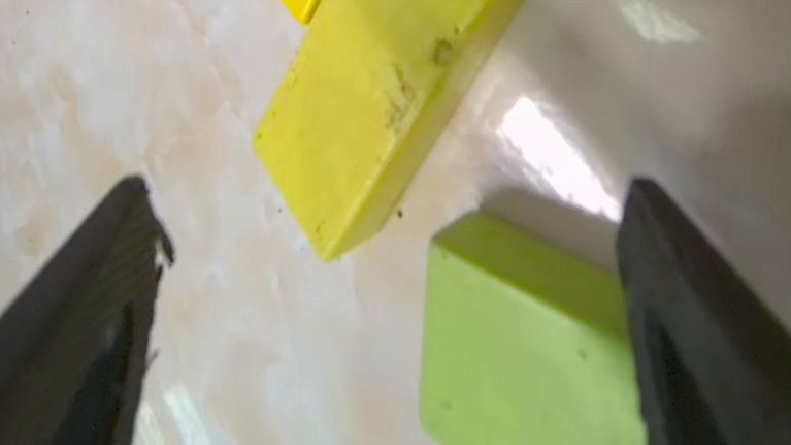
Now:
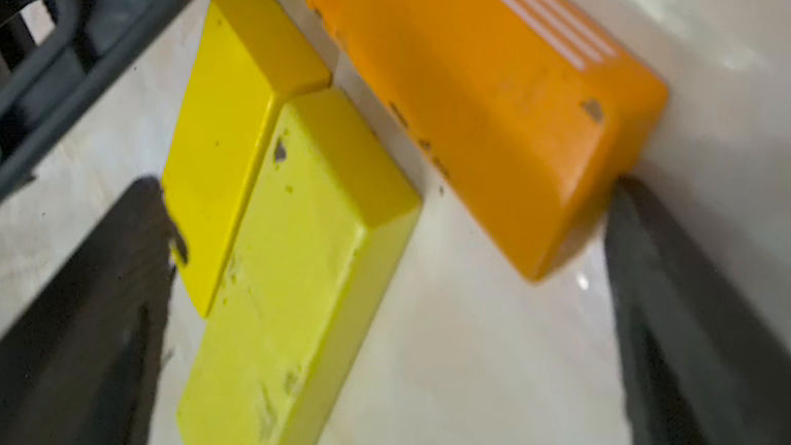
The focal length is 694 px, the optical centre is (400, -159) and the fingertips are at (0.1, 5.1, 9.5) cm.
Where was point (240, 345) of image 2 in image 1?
[361, 36]
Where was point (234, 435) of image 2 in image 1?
[348, 133]
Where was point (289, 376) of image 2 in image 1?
[440, 43]
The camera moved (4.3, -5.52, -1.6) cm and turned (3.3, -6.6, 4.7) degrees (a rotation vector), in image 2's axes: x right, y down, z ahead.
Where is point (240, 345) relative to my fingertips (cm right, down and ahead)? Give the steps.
Match in image 1: (361, 36)
Lens distortion: small, but non-square pixels can throw off triangulation
Depth: about 14.0 cm
Right of the camera: about -3.2 cm
Down from the camera: about 9.5 cm
From the fingertips = (right, down, depth) - fingertips = (-3.2, 9.5, 14.0) - (0.1, 5.1, 9.5) = (-3.3, 4.4, 4.5) cm
If I closed now, would that point be between the fingertips? no
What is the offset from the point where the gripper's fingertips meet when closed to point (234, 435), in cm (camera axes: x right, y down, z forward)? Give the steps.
Match in image 1: (348, 133)
Lens distortion: small, but non-square pixels can throw off triangulation
Depth: about 14.1 cm
Right of the camera: about -3.4 cm
Down from the camera: about 11.3 cm
From the fingertips = (right, down, depth) - fingertips = (-3.4, 11.3, 14.1) - (0.1, 5.1, 9.5) = (-3.5, 6.2, 4.6) cm
If I closed now, would that point be between the fingertips? no
